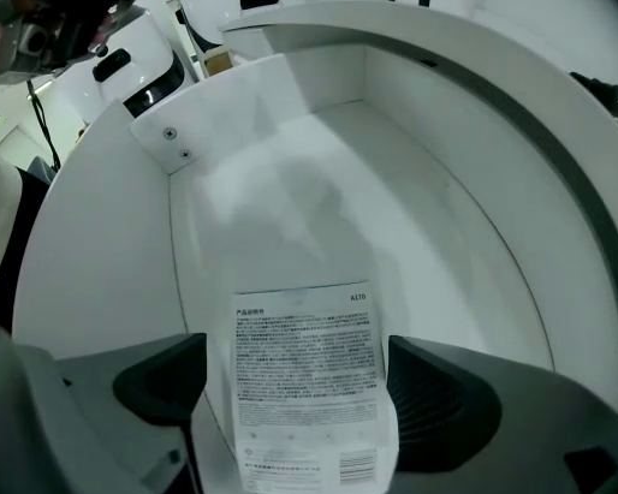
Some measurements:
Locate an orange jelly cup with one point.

I don't see an orange jelly cup.

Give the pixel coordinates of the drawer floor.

column 392, row 195

